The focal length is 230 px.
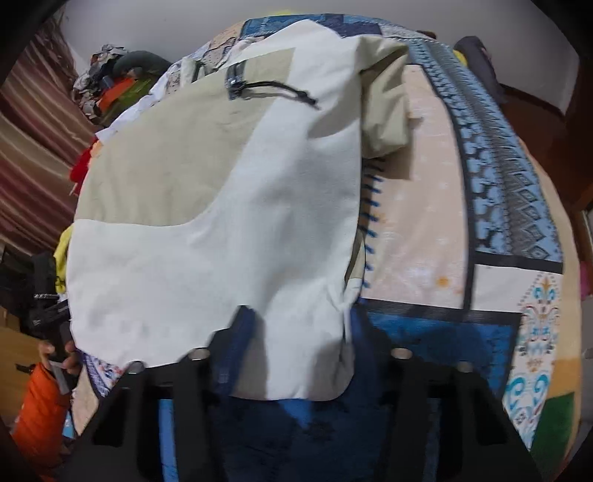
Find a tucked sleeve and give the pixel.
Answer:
(385, 110)

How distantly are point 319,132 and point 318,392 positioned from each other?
0.434 feet

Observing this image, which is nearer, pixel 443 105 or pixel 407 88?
pixel 443 105

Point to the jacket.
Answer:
(222, 223)

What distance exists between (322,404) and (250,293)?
68mm

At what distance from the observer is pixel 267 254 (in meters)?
0.11

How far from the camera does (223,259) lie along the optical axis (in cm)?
12.0

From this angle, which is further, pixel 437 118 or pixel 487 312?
pixel 437 118

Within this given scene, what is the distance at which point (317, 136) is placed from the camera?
0.11 meters

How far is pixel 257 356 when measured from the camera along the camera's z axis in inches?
4.01

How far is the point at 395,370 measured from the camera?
0.06m

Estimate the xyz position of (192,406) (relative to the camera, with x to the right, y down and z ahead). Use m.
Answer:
(-0.029, 0.043, 0.046)

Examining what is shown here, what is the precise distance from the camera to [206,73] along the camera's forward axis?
30.8cm

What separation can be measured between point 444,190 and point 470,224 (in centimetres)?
2.7

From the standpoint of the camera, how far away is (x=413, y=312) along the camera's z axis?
10.9 centimetres

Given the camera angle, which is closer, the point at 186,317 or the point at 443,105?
the point at 186,317

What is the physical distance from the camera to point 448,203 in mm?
117

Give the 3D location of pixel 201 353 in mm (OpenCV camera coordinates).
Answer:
(-36, 38, 72)

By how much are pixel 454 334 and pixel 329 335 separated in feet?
0.23
